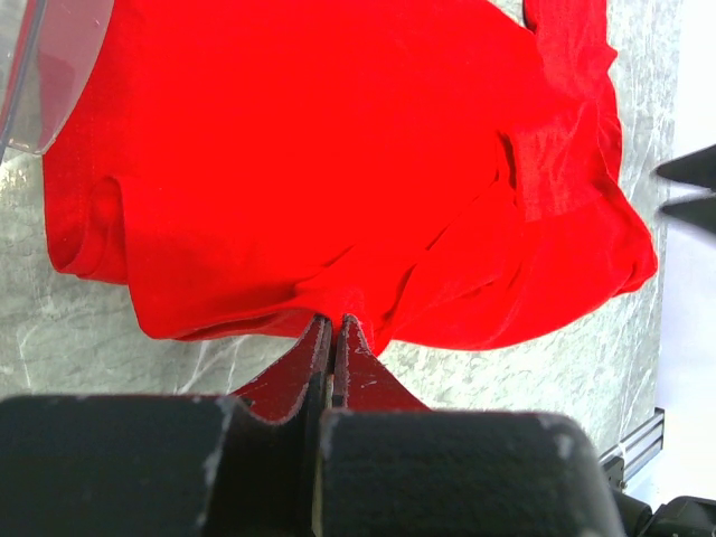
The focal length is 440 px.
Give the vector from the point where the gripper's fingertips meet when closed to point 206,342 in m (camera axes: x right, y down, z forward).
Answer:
(-0.077, 0.022, 0.091)

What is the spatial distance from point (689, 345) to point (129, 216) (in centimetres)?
83.3

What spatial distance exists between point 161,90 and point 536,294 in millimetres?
351

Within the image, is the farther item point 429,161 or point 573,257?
point 573,257

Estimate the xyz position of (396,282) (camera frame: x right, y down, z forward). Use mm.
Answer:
(27, 8, 301)

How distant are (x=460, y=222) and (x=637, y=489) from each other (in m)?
0.655

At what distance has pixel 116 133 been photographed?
20.3 centimetres

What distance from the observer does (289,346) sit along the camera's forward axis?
273 millimetres

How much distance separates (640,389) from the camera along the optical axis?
673 millimetres

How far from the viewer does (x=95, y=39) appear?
0.121 metres

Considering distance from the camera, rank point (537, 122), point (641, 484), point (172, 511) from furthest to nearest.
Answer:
point (641, 484) > point (537, 122) > point (172, 511)

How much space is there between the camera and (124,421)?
33 millimetres

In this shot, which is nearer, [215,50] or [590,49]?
[215,50]

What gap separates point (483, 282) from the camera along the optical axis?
35.3cm

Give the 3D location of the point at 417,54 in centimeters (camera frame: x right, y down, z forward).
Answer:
(4.4, -15.7, 31.4)

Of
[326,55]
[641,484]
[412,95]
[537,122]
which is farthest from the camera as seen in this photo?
[641,484]

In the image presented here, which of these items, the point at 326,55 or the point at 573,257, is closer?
the point at 326,55

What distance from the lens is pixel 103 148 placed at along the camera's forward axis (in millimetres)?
200

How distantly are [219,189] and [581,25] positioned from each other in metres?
0.425

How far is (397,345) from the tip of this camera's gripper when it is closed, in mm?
190

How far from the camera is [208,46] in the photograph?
0.742 feet

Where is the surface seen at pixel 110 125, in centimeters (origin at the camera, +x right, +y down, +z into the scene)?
(-11.5, -6.8, 20.2)

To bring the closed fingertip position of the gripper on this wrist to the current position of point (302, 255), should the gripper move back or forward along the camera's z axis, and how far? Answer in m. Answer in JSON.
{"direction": "forward", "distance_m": 0.116}

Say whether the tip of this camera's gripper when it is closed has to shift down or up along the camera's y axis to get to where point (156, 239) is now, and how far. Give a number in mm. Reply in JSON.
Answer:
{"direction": "up", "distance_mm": 33}

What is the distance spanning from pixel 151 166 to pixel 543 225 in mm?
344

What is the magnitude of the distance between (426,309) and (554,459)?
0.956 ft

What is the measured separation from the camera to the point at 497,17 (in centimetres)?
35.9
